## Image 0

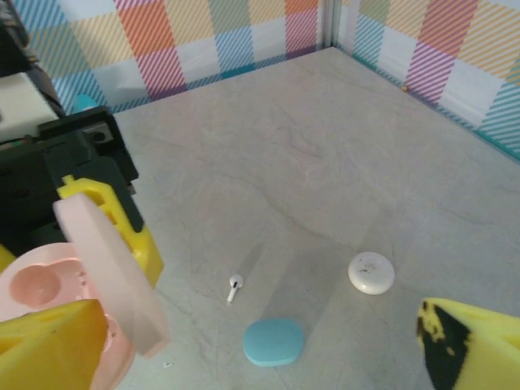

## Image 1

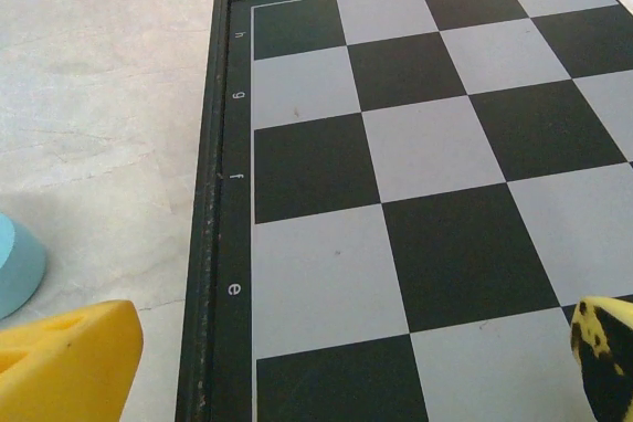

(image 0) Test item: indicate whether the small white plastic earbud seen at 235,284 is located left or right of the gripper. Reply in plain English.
The answer is left.
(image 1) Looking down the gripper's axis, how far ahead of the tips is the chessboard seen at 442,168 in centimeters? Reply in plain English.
5.8 cm forward.
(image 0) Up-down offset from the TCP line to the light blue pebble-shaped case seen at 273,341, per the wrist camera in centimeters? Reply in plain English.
Target offset 18.8 cm down.
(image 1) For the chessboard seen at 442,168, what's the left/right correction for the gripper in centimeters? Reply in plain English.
2.9 cm right to line up with the chessboard seen at 442,168.
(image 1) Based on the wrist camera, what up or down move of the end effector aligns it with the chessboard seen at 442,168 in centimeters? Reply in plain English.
0.7 cm up in the tool frame.
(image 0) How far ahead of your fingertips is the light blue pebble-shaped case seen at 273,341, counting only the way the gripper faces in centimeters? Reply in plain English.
That'd be 14.5 cm.
